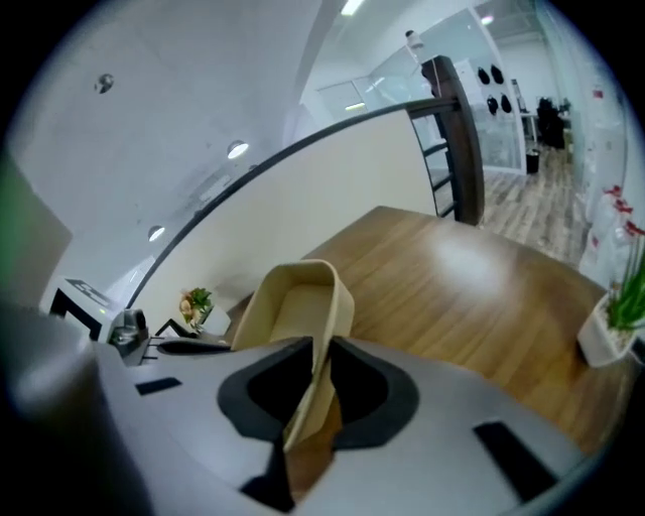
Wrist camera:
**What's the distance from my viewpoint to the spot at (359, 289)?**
10 inches

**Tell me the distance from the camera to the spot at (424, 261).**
8 inches

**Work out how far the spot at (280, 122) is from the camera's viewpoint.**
105 inches

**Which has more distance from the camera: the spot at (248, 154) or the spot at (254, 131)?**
the spot at (248, 154)

